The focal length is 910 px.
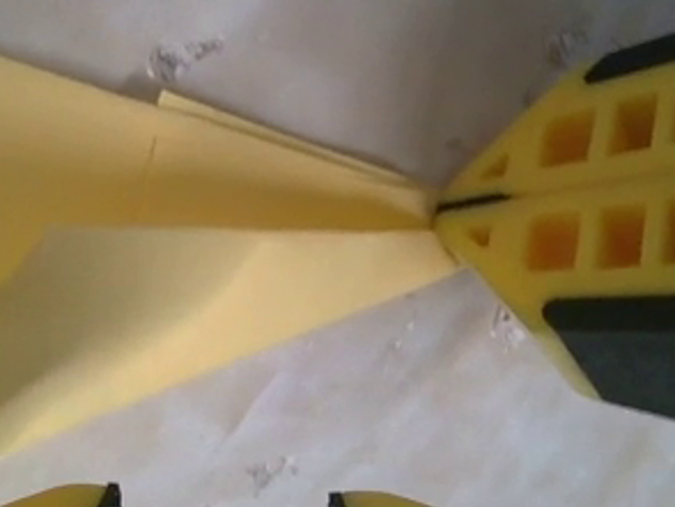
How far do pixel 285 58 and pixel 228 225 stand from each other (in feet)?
0.098

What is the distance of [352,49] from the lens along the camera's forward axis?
15.7 centimetres

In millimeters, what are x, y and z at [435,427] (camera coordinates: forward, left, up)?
(196, -20, -36)

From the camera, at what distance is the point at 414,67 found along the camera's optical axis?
0.543 feet

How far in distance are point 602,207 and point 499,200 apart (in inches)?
0.85

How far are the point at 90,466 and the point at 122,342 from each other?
0.083 ft

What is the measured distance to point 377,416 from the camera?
0.610ft

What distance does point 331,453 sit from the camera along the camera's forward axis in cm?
18.2

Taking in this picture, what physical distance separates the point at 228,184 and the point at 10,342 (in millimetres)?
44

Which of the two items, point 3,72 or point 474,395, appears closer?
point 3,72

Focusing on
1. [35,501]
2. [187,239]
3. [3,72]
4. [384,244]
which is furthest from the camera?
[384,244]

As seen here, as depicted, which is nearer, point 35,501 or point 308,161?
point 35,501

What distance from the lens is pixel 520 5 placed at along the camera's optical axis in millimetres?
174

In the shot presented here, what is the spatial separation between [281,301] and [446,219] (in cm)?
3.4

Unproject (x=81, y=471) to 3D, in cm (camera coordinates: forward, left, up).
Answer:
(15.4, 4.4, -3.8)

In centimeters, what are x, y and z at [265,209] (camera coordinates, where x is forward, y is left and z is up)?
(15.5, 1.3, 0.8)

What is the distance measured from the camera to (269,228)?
155 mm

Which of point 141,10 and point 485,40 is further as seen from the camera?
point 485,40

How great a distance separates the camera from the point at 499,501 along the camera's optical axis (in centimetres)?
21.4

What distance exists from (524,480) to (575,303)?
8.7 centimetres

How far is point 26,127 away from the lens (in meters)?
0.129

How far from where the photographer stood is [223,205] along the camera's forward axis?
0.494 ft

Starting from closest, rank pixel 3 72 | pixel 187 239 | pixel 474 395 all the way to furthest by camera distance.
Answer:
pixel 3 72, pixel 187 239, pixel 474 395
